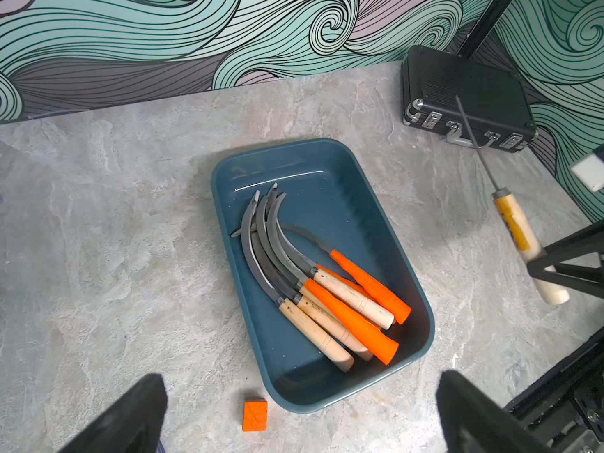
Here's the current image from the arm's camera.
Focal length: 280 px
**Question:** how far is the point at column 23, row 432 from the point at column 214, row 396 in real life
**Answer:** 21.2 centimetres

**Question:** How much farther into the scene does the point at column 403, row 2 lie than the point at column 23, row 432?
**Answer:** 27.4 centimetres

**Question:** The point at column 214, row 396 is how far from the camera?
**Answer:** 36.4 centimetres

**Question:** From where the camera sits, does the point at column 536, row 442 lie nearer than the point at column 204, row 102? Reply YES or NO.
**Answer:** YES

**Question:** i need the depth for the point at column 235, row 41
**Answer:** 52.1 centimetres

